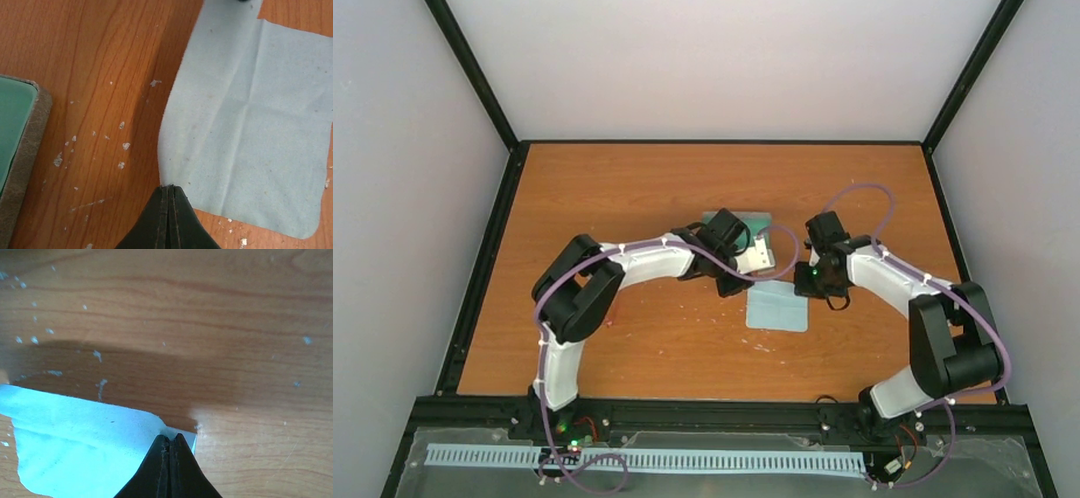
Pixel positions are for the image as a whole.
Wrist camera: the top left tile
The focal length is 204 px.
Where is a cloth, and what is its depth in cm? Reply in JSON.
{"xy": [250, 140], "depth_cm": 12.9}
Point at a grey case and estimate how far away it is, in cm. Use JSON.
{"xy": [32, 150], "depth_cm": 12.1}
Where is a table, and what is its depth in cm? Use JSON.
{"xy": [99, 57], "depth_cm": 13.9}
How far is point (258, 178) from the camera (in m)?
0.12
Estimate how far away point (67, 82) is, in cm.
13.6
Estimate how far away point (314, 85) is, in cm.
13.4
